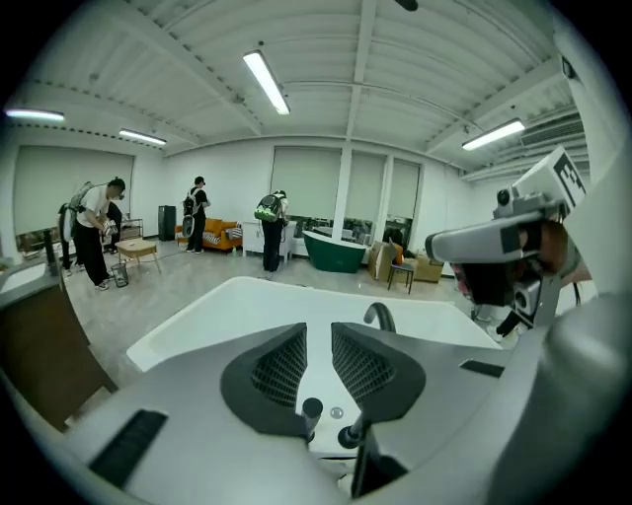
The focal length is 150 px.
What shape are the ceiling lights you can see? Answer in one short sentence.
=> They are long, narrow bars.
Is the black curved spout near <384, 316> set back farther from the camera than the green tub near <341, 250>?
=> No.
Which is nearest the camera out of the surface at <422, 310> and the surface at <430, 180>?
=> The nearer one is the surface at <422, 310>.
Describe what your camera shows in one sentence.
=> A wide, bright room with white walls and ceiling lights is seen past my gripper's two dark fingers, with a white basin in front of me and several people wearing backpacks standing among scattered furniture.
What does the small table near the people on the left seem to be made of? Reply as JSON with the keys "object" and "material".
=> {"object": "small table", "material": "wood"}
